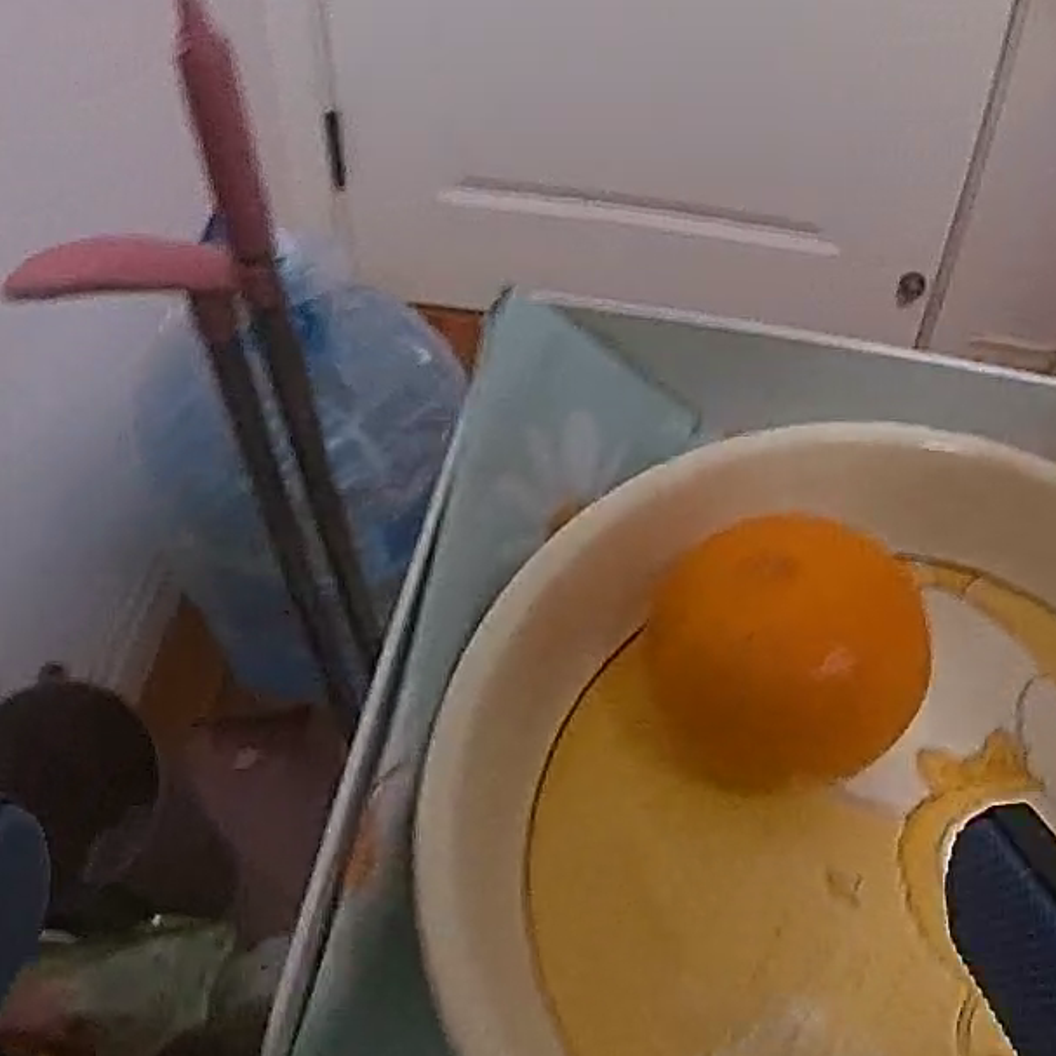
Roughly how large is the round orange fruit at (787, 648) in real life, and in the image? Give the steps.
True span: about 5.2 cm
Endpoints: (767, 515), (808, 778)
Apparent span = sqrt((808 - 767)^2 + (778 - 515)^2) = 266 px
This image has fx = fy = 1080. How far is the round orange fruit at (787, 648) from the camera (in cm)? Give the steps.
Depth = focal length * true span / apparent span = 1080 * 5.2 / 266 = 21.1 cm
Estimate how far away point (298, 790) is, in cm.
98.4
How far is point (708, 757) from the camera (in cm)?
20.3
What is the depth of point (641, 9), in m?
1.042
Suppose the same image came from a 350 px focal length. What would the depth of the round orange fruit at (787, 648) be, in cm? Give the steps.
Depth = focal length * true span / apparent span = 350 * 5.2 / 266 = 6.8 cm
